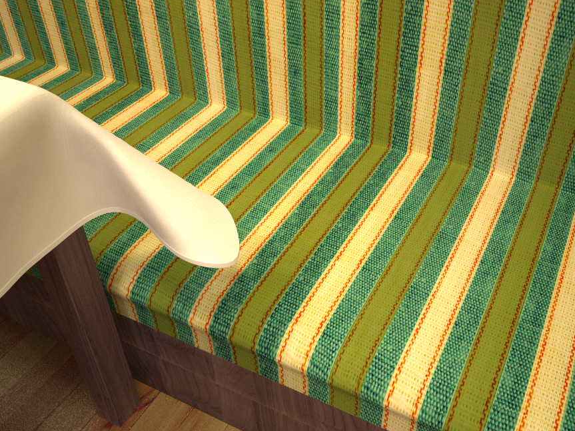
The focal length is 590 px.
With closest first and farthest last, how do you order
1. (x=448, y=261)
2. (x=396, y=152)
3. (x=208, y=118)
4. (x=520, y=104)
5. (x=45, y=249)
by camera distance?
(x=45, y=249) → (x=448, y=261) → (x=520, y=104) → (x=396, y=152) → (x=208, y=118)

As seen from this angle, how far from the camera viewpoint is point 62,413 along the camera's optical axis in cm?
128

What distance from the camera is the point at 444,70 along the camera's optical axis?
1243 mm

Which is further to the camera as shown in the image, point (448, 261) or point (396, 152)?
point (396, 152)

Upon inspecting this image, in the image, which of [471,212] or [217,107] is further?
[217,107]

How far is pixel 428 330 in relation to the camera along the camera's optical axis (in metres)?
0.98

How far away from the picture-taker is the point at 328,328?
100cm

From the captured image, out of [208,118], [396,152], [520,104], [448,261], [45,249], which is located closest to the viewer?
[45,249]

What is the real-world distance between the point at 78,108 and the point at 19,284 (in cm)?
53

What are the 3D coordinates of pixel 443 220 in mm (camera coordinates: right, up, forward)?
(318, -11, 1200)

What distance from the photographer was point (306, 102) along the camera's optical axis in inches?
57.7

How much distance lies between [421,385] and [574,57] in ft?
2.23

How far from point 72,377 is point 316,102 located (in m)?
0.86

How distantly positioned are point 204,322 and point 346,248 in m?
0.31

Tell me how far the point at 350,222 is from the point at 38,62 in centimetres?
123

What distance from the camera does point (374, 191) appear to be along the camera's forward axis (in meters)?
1.29

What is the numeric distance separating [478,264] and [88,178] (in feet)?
2.31

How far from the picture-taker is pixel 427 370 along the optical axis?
0.92 metres

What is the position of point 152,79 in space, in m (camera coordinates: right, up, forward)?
(-0.38, 0.38, 1.68)

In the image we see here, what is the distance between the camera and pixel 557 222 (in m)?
1.18

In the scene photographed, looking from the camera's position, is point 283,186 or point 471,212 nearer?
point 471,212

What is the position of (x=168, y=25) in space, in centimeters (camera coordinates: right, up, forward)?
(-31, 49, 154)

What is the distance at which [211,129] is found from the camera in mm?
1518
